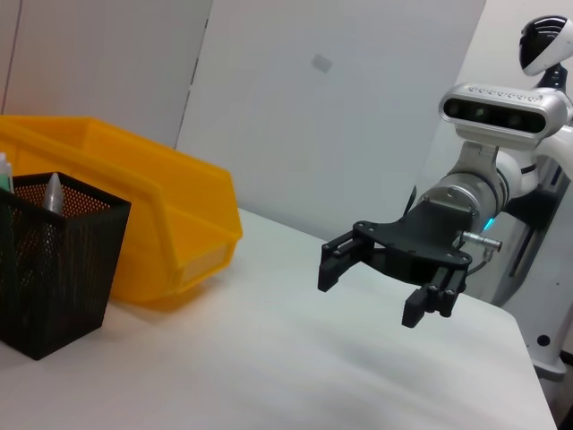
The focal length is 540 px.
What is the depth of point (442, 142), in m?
2.65
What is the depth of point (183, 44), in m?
0.83
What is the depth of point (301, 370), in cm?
48.1
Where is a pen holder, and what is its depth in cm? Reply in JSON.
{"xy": [58, 259], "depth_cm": 36.2}
